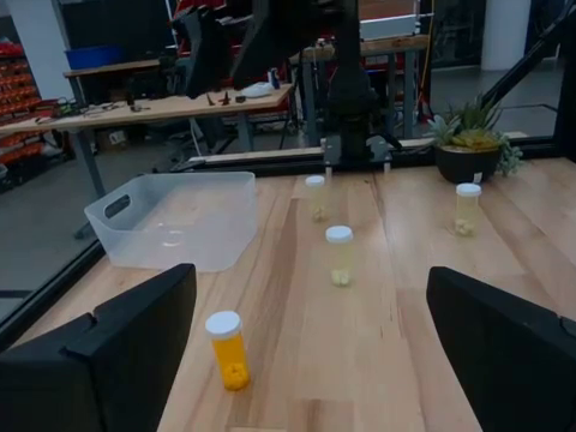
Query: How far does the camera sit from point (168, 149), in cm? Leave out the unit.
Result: 422.7
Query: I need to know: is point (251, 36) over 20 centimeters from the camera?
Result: yes
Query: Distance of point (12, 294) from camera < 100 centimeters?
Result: no
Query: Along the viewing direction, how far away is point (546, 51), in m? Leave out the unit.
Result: 0.630
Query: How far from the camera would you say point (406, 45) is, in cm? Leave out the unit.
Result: 212.7
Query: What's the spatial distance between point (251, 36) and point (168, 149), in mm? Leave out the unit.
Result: 4183
